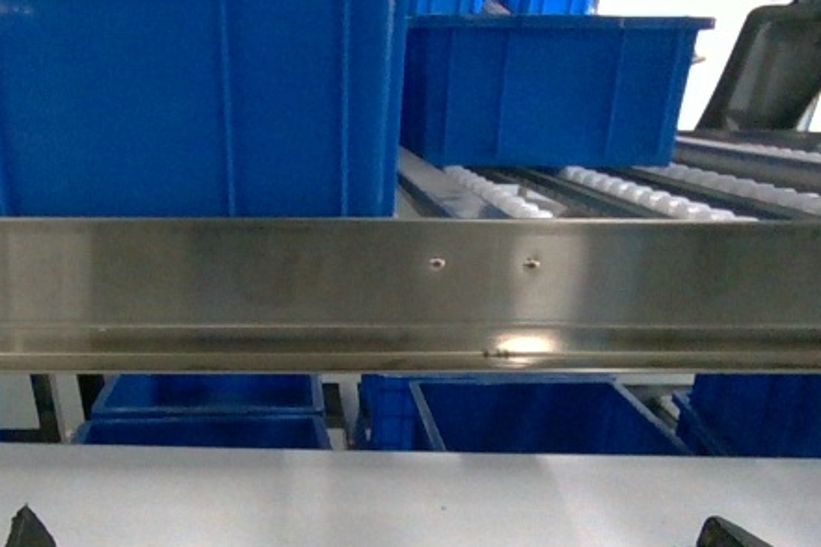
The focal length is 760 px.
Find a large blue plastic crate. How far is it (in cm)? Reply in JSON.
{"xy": [298, 434], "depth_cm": 109.6}
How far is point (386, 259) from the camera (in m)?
0.46
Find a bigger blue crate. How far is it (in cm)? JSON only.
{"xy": [133, 393], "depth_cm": 130.0}
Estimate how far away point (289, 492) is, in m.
0.52
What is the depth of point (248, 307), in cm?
47.0
